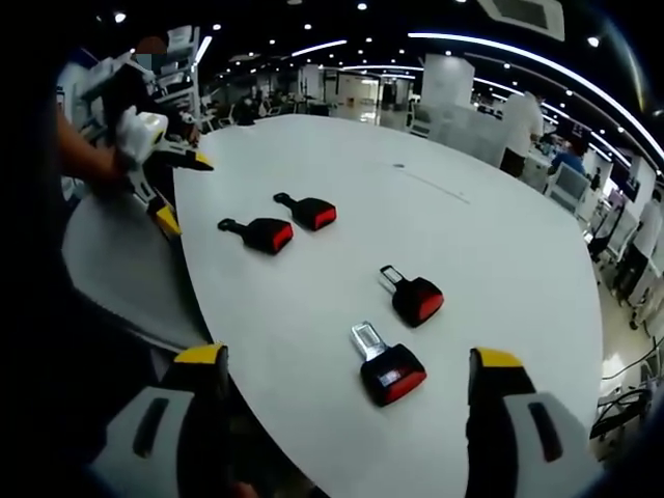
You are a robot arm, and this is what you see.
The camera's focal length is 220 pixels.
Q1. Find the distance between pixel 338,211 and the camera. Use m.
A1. 0.406 m

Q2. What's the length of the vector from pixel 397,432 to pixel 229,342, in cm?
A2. 19.5 cm

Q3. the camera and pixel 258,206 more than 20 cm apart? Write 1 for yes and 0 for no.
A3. 1

